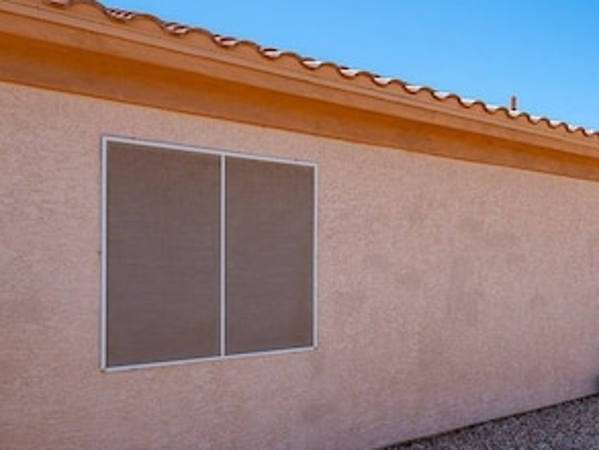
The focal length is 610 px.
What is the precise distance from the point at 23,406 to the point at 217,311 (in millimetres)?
1614

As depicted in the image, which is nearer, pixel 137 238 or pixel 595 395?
pixel 137 238

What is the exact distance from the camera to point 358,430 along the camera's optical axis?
6.40 m

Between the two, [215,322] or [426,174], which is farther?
[426,174]

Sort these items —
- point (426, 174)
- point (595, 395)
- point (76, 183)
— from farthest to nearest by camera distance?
point (595, 395) > point (426, 174) > point (76, 183)

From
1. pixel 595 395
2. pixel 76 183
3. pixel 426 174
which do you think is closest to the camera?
pixel 76 183

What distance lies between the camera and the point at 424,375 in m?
6.91

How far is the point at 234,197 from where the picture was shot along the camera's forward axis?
573 cm

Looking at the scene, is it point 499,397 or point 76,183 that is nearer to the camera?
point 76,183

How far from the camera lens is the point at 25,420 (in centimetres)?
485

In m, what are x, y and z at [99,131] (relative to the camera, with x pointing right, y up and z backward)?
(-1.52, 0.71, -5.23)

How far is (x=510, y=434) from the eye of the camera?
691 centimetres

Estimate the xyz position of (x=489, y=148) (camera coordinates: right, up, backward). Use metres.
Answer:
(2.43, 0.98, -7.57)

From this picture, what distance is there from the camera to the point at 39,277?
4949 millimetres

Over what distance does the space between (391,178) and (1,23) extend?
3742 millimetres

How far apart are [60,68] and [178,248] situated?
1602 mm

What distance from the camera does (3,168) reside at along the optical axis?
16.0 ft

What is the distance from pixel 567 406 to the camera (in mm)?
8113

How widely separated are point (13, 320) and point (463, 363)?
4.83m

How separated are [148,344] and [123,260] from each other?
72 cm

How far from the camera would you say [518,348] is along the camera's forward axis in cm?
779

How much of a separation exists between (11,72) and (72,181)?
2.76 ft

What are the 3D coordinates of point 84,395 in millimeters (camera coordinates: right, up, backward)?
(-1645, -1357, -5046)
